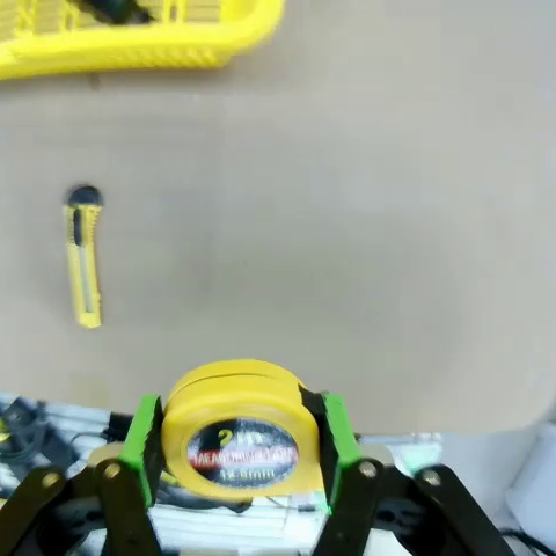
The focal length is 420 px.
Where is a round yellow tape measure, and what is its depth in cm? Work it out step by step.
Position in the image: (240, 433)
Edges: (163, 436), (315, 423)
Apparent size = √((315 - 163)² + (436 - 423)²) = 153 px
True size ≈ 4.7 cm
Depth = focal length · true size / apparent size = 420 · 4.7 / 153 = 12.9 cm
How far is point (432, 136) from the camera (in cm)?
35.9
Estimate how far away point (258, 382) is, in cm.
12.4
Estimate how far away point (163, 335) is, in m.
0.430
